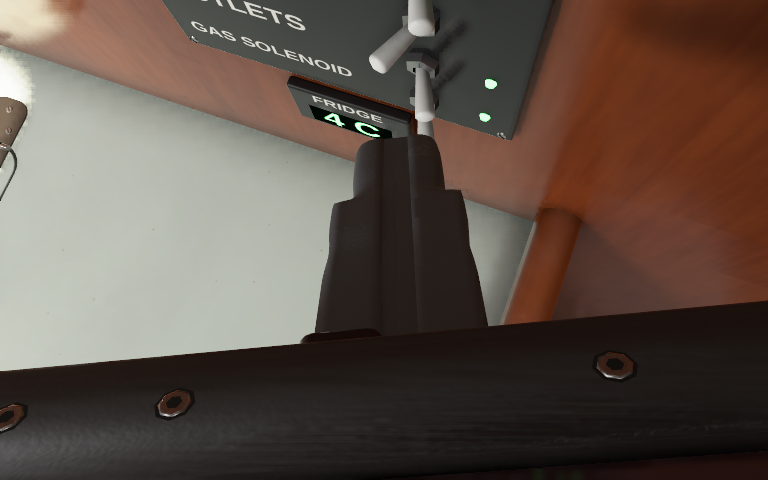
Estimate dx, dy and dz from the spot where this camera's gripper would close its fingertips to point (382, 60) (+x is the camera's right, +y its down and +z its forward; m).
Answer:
(-0.005, -0.054, 0.090)

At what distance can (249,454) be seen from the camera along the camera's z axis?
0.066 metres

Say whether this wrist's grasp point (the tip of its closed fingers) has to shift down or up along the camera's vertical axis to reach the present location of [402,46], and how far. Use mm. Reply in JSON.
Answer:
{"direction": "up", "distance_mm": 61}

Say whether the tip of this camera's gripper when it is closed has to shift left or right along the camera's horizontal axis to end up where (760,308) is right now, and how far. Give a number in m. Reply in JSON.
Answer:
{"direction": "right", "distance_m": 0.040}

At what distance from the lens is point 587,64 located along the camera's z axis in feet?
0.853

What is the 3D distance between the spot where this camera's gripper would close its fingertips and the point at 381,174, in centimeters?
2.3

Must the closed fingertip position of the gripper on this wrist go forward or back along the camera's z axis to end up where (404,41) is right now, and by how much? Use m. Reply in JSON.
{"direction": "forward", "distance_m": 0.093}

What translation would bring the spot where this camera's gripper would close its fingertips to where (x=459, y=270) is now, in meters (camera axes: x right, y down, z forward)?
(0.009, 0.023, -0.055)

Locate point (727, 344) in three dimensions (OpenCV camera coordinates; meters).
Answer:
(0.038, 0.012, 0.070)

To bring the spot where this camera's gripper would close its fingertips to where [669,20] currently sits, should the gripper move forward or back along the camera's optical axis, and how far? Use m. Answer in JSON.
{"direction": "forward", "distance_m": 0.054}

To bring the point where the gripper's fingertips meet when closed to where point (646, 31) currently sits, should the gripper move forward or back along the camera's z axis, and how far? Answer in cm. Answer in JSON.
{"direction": "forward", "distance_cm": 6.4}

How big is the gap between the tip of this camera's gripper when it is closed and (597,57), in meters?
0.133

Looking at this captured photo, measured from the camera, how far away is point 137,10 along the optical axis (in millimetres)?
377

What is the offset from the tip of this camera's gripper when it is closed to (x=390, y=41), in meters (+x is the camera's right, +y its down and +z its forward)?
(-0.002, -0.062, 0.092)

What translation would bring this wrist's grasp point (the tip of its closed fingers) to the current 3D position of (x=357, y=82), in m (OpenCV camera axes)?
(-0.019, -0.068, 0.182)

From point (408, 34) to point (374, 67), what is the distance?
0.019 metres

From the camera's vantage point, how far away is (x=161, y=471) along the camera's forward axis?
6.6 cm

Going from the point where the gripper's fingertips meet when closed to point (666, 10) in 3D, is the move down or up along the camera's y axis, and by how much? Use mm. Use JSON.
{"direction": "up", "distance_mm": 60}
